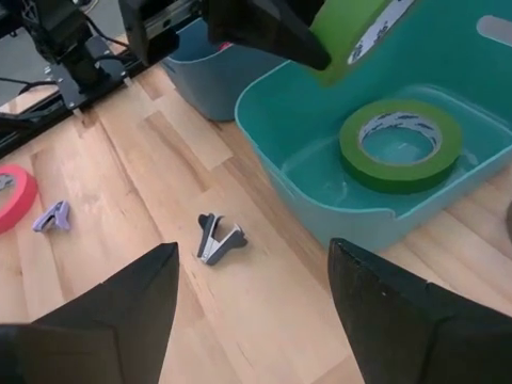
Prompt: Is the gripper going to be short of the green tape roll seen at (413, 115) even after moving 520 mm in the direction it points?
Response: No

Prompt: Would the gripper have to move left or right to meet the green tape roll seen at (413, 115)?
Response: Right

